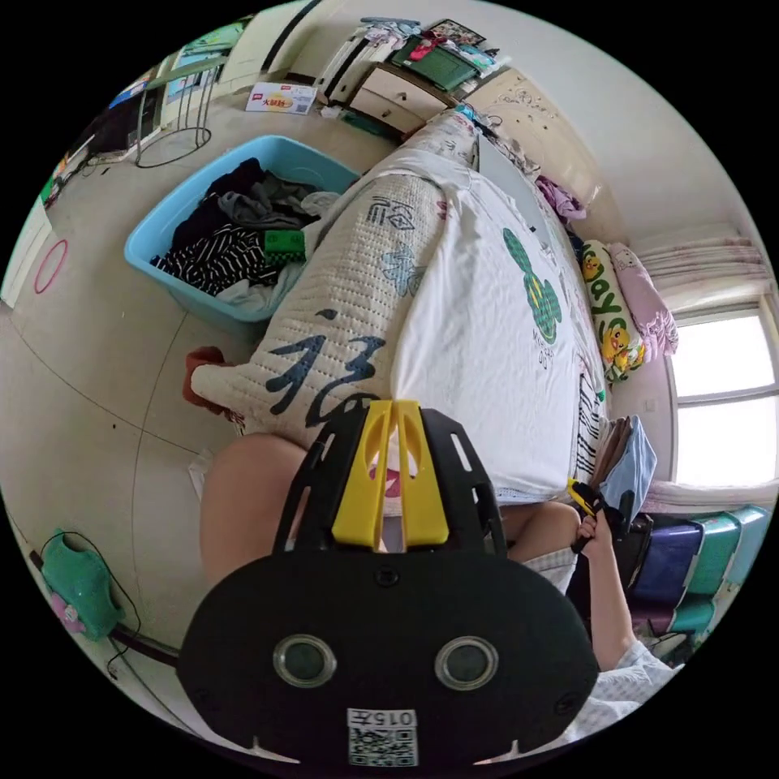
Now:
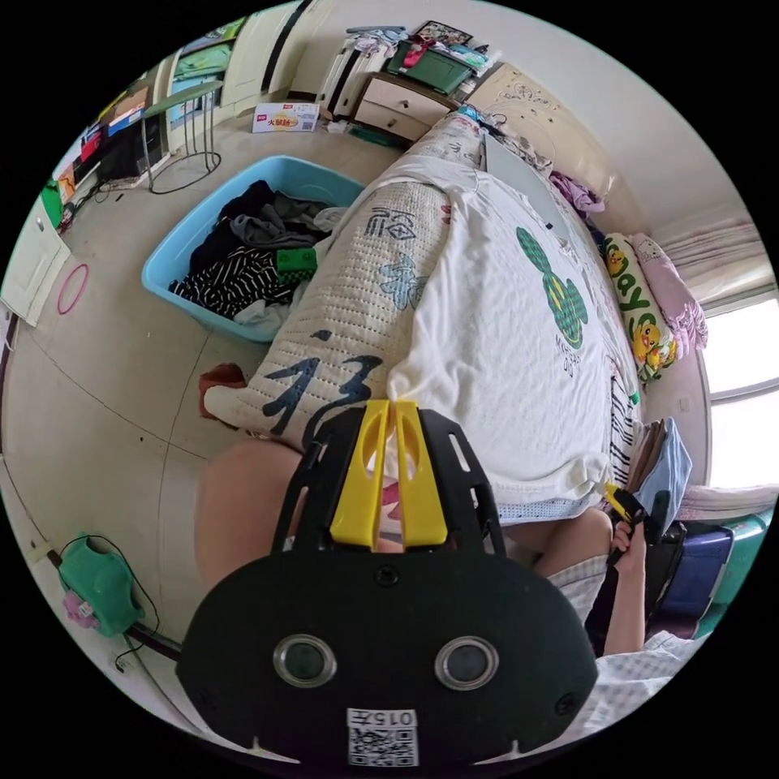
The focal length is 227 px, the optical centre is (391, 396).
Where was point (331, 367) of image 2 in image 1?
[337, 345]
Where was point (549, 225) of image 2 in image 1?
[533, 228]
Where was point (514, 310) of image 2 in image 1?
[499, 304]
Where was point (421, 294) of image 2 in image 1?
[419, 282]
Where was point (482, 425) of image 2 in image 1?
[472, 405]
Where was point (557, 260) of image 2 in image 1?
[537, 262]
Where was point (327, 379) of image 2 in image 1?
[333, 356]
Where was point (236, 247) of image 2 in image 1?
[223, 224]
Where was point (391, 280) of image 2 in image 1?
[393, 267]
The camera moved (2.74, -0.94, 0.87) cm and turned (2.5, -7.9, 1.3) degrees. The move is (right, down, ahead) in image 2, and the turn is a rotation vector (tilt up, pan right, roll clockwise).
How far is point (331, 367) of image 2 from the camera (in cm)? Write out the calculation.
In image 1: (337, 345)
Lens distortion: small
Corrected for the turn = (337, 345) rotated by (-2.5, 7.9, -1.3) degrees = (369, 357)
Shift in x = 369 - 331 = 38 px
Pixels from centre = 369 - 391 = -22 px
Depth = (focal length * move right - pixels from centre * move ahead) / shift = (227 * 2.74 - (-22) * 0.87) / 38 = (621.98 - (-19.14)) / 38 = 641.12 / 38 = 16.9 cm
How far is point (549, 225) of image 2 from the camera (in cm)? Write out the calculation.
In image 1: (533, 228)
Lens distortion: too large to triangulate
Estimated depth ~ 42.8 cm
